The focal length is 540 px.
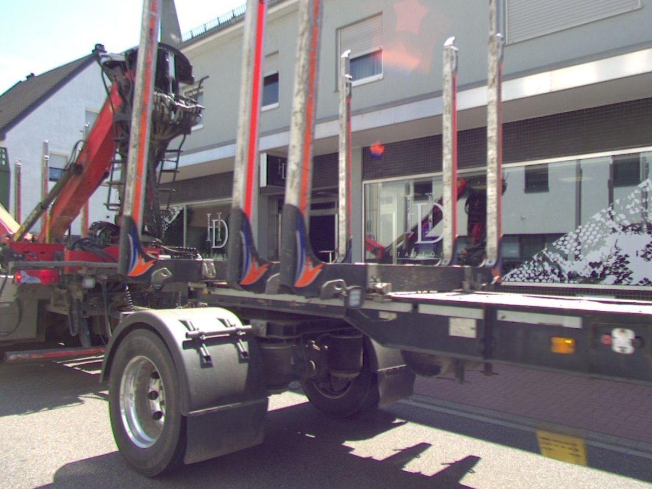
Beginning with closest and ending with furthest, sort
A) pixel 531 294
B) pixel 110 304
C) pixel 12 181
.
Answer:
pixel 531 294 → pixel 110 304 → pixel 12 181

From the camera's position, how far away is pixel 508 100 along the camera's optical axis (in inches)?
170

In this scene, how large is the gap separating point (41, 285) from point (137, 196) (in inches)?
53.7

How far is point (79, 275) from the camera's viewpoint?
5.33 metres

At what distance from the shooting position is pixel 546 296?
282 centimetres

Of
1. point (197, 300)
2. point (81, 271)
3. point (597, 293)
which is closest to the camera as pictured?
point (597, 293)

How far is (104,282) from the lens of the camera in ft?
18.2

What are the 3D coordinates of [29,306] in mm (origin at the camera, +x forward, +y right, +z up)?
(5956, -3182, -650)

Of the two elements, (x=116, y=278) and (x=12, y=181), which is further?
(x=12, y=181)

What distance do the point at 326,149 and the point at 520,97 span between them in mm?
2429

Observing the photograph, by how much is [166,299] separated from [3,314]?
1.80 m

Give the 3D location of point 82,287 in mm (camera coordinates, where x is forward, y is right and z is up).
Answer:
(5321, -2353, -401)

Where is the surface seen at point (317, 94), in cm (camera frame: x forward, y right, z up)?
(259, -4, 71)

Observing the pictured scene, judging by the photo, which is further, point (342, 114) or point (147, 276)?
point (147, 276)

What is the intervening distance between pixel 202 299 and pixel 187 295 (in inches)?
9.3

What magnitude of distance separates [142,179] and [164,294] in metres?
1.34

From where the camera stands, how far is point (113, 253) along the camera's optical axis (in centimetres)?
566

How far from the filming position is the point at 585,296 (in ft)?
9.30

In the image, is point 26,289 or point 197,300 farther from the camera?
point 197,300

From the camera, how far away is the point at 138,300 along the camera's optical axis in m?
5.87

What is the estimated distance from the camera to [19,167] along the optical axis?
477 inches

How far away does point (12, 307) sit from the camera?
627 centimetres

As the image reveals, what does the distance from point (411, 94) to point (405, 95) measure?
28 millimetres
